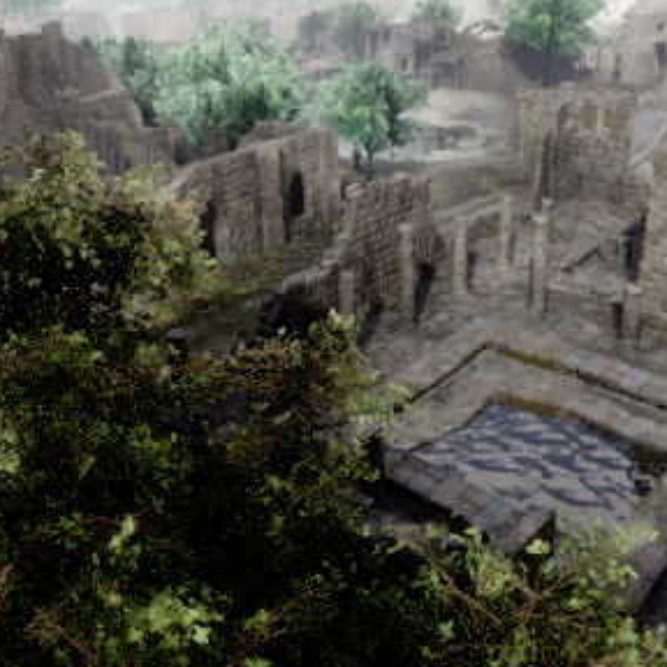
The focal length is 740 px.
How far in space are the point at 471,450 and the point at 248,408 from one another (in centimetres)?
712

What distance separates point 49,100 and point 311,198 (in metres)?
29.6

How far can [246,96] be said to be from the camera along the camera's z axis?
50.6 m

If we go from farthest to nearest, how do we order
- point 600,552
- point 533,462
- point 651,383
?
1. point 651,383
2. point 533,462
3. point 600,552

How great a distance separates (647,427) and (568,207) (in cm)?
1807

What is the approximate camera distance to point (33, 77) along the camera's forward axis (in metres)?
58.1

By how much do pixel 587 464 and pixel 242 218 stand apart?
2448cm

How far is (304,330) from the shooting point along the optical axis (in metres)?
28.0

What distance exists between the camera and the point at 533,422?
23122 mm

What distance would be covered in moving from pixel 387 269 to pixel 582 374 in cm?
948

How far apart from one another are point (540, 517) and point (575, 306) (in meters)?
20.3

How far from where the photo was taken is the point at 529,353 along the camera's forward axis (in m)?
25.7

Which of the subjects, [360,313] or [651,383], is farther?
[360,313]

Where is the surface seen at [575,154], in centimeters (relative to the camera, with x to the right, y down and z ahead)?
(1258, -944, 3799)

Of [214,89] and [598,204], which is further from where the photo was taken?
[214,89]

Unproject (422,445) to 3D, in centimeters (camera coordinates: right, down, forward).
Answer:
(262, 321, 2241)

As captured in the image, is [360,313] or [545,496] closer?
[545,496]

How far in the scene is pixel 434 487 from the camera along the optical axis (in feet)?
64.4

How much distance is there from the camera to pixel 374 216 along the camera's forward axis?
2915cm

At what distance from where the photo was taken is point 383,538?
40.0 feet

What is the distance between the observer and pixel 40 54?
57.9 metres

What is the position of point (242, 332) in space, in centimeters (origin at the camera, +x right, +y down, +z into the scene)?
(-406, -17, 3294)

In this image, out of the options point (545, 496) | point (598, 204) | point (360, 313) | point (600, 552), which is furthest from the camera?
point (598, 204)
